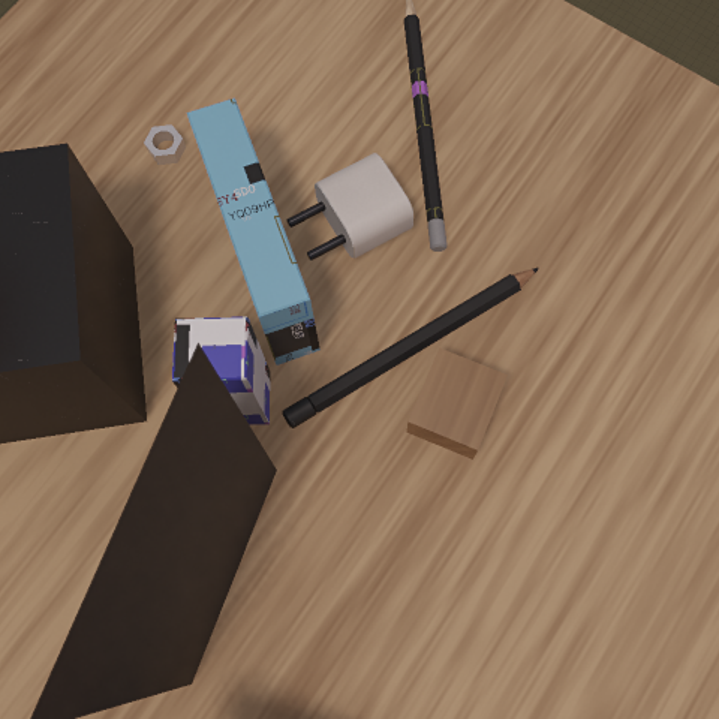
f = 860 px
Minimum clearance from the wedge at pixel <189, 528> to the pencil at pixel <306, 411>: 0.02 metres
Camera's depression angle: 73 deg
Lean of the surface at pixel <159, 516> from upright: 0 deg
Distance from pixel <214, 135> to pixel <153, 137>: 0.08 metres
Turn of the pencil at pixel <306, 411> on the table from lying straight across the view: 32 deg
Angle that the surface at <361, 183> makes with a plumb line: 90 deg
